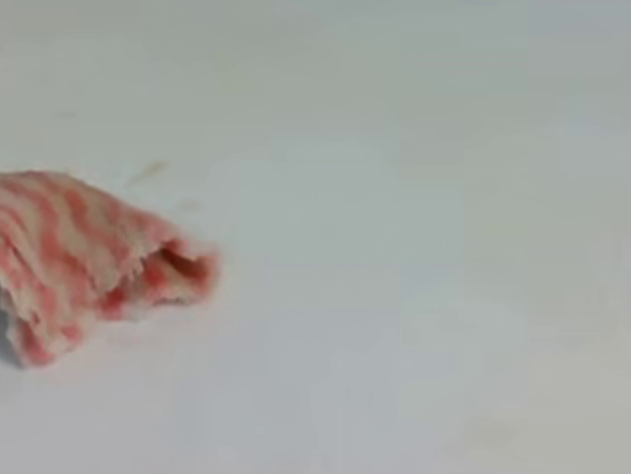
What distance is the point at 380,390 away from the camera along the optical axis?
0.369m

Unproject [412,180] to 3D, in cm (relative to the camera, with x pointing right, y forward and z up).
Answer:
(3.6, 45.9, 2.1)

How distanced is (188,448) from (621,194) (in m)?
0.209

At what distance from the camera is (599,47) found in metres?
0.561

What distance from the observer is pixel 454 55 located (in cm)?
54.1

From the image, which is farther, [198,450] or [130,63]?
[130,63]

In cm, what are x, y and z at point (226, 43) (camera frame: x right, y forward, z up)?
(-3.9, 53.1, 8.4)

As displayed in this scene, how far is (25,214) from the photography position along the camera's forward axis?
1.207 ft

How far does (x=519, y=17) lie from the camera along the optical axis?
1.892 ft

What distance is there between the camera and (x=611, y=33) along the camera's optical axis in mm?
574

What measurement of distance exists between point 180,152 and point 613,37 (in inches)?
8.89

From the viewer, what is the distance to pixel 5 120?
464 millimetres

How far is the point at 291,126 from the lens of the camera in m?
0.482

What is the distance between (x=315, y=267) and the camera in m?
0.413

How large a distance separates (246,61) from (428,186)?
109 millimetres

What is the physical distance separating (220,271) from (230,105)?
0.348 feet

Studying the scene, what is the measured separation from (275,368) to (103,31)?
0.219 metres

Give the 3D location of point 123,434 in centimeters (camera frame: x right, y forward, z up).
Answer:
(-5.4, 34.3, -5.6)

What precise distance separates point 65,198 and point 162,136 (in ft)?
0.303

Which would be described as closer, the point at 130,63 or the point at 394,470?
the point at 394,470
